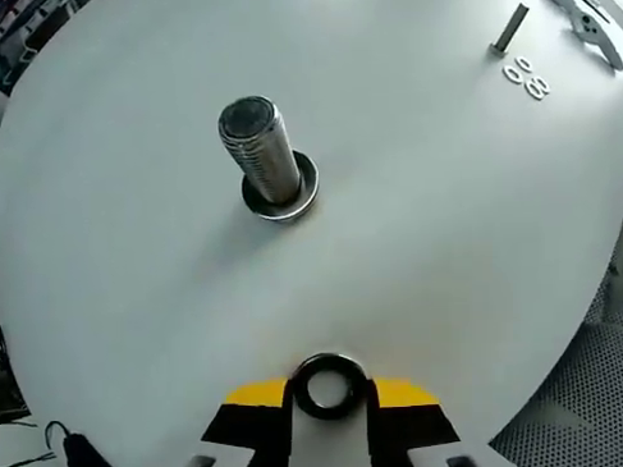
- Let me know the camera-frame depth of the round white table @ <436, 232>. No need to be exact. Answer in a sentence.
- That's 0.13 m.
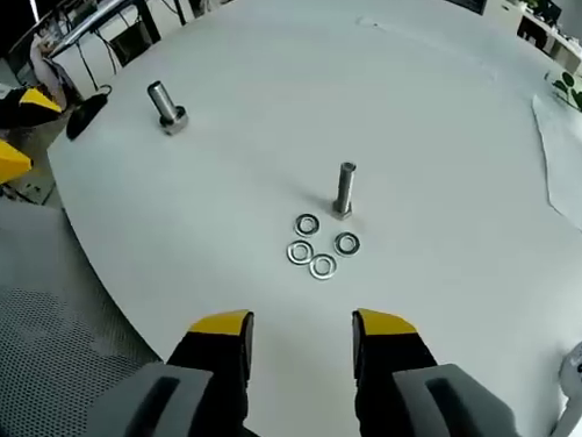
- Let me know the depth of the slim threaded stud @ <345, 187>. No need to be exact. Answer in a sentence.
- That's 0.16 m.
